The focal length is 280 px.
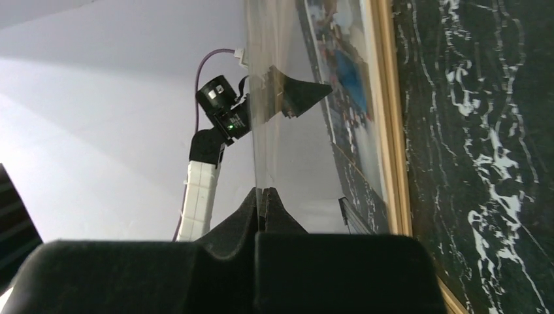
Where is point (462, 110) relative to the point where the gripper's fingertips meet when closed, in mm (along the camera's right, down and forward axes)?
(165, -60, 89)

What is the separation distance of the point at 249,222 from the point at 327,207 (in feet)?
2.799

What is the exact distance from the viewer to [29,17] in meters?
0.731

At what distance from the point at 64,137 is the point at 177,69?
1.281 ft

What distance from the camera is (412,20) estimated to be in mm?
268

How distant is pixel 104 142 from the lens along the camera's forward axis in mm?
825

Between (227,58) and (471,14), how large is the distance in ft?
2.199

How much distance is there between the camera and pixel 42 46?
0.749 meters

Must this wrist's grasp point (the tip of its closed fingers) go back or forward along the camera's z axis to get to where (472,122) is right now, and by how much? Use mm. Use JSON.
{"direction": "forward", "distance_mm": 81}

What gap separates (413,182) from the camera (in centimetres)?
36.8

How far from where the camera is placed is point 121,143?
0.829 m

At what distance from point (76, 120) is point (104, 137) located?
0.087 meters

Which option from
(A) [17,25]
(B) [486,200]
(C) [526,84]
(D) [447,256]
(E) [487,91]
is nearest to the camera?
(C) [526,84]

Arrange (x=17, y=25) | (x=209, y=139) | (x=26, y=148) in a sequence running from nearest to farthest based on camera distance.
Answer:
(x=209, y=139)
(x=17, y=25)
(x=26, y=148)

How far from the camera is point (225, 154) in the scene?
853mm

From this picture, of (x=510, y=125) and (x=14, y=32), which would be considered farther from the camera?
(x=14, y=32)

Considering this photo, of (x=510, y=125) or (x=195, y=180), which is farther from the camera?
(x=195, y=180)

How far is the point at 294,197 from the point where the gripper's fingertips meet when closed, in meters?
0.760

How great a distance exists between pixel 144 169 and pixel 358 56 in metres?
0.705

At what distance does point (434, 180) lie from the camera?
314 millimetres

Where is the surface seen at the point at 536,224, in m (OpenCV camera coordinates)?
(0.184, 0.046, 0.199)

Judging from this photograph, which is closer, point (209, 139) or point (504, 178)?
point (504, 178)

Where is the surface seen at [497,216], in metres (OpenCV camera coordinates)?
(0.184, 0.047, 0.234)

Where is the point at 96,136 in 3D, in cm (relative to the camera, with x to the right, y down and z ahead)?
(-52.8, -6.9, 82.0)

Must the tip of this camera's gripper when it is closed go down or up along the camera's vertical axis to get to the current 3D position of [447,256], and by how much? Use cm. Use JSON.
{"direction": "down", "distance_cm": 9.8}

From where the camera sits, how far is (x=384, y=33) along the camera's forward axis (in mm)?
310

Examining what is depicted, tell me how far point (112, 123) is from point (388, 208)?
2.535 feet
